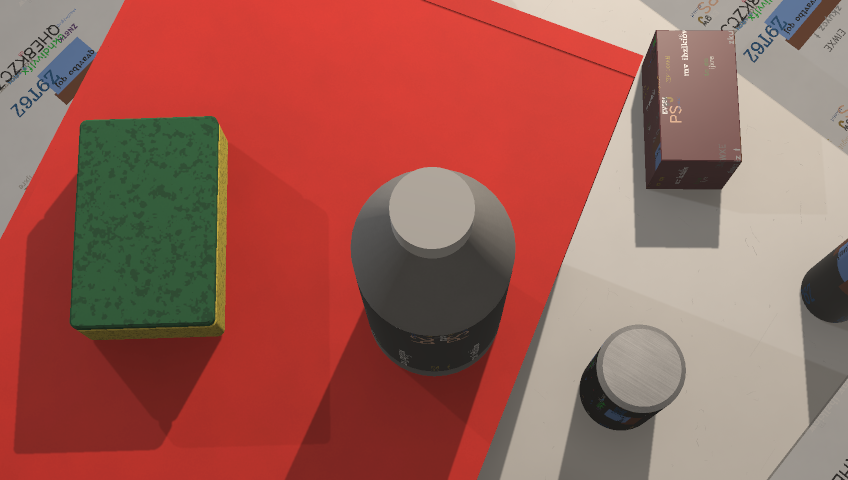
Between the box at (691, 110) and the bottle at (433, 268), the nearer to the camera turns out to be the bottle.
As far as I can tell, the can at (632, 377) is 0.877 meters from the camera.
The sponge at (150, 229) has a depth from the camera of 0.559 meters.
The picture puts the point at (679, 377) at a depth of 0.876 meters.
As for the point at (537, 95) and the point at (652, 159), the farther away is the point at (652, 159).
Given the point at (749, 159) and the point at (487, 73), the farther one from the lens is the point at (749, 159).
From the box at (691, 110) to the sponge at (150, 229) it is 0.557 meters.
